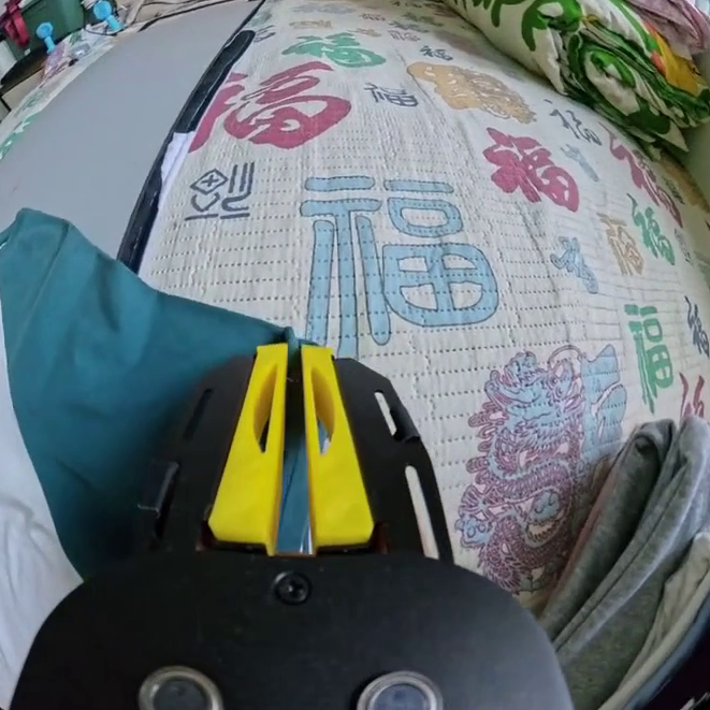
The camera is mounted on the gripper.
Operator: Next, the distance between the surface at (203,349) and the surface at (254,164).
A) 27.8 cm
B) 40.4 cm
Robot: A
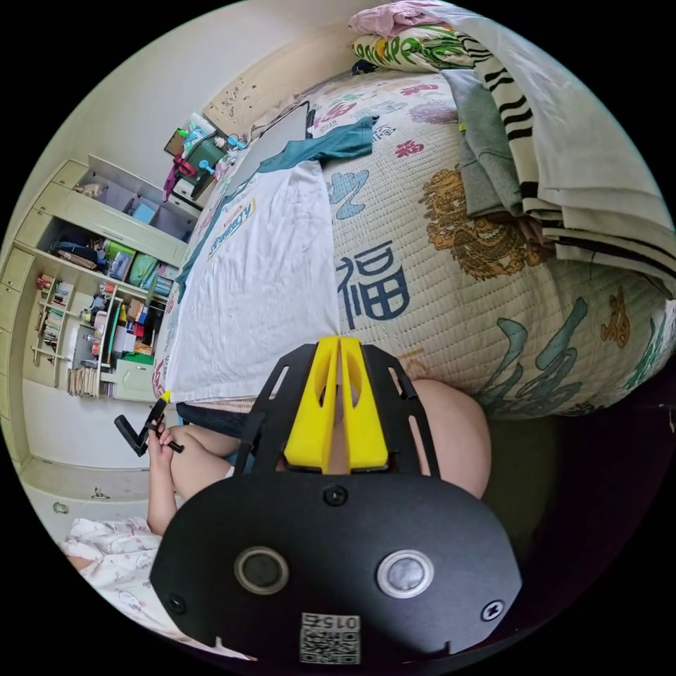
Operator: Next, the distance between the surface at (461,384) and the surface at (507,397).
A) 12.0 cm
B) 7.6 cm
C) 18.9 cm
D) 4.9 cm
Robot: B
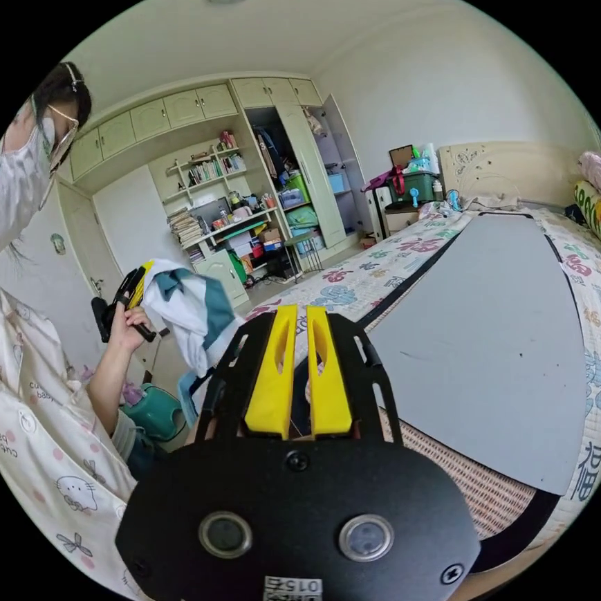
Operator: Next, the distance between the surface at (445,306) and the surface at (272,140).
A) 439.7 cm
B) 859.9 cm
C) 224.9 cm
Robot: A
